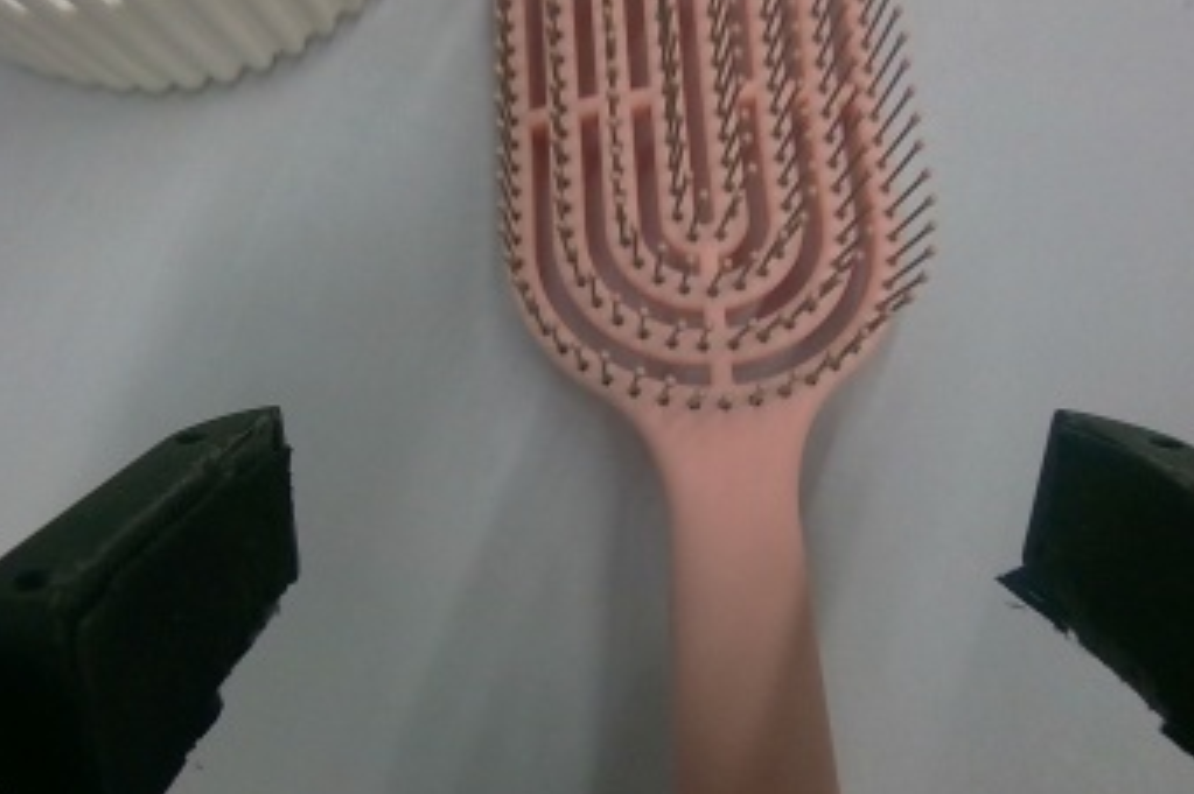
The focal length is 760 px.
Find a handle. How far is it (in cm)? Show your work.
Pixel: (754, 746)
Edge pixels: (675, 617), (811, 608)
Size in pixels = sqrt((811 - 675)^2 + (617 - 608)^2) = 136 px
Actual size: about 2.1 cm
Distance from the camera = focal length * actual size / size in pixels = 760 * 2.1 / 136 = 11.7 cm
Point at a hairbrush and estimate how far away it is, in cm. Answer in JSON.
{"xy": [719, 229], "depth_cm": 13.0}
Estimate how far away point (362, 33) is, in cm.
16.0
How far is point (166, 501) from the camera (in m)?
0.067
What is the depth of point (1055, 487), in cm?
8.4
